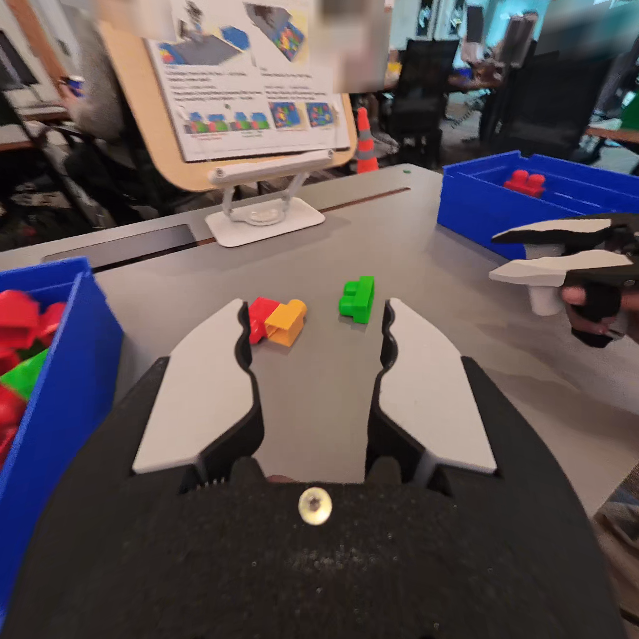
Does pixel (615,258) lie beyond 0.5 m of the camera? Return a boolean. False
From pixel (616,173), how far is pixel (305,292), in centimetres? Straight line: 54.5 cm.
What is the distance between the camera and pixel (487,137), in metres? It's about 3.264 m away.
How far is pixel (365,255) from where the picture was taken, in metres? The camera is 0.469 m from pixel (365,255).
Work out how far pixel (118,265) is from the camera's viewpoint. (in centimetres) About 47.7 cm.
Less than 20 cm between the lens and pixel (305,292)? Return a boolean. False
